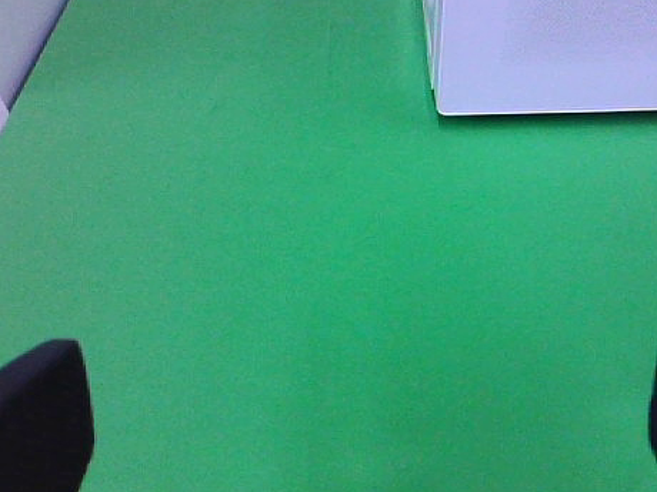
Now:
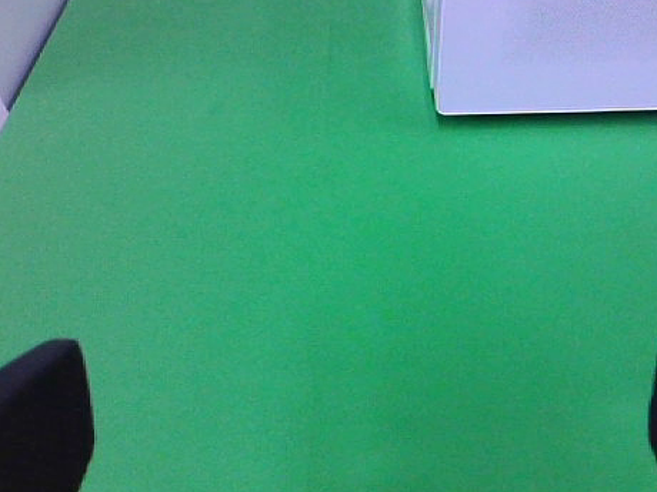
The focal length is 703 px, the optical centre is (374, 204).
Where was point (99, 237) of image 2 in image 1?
[99, 237]
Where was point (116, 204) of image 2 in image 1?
[116, 204]
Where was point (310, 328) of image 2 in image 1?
[311, 329]
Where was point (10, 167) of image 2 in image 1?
[10, 167]
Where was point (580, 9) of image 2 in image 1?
[581, 9]
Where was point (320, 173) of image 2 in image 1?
[321, 173]
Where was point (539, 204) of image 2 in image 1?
[540, 204]
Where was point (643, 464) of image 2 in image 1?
[645, 464]
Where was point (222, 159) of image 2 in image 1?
[222, 159]
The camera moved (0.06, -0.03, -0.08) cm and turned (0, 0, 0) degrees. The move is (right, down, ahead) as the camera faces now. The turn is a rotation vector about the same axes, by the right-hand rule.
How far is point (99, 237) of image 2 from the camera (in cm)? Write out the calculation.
Same point in image 1: (99, 237)
Lens distortion: small
Corrected for the turn = (99, 237) rotated by (0, 0, 0) degrees = (99, 237)
Disparity in x = 99 - 99 = 0 px, too small to triangulate
Depth by eye: about 48.9 cm
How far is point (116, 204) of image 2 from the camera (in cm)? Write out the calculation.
Same point in image 1: (116, 204)
Lens distortion: small
Corrected for the turn = (116, 204) rotated by (0, 0, 0) degrees = (116, 204)
Disparity in x = 116 - 116 = 0 px, too small to triangulate
Depth by eye: about 51.0 cm
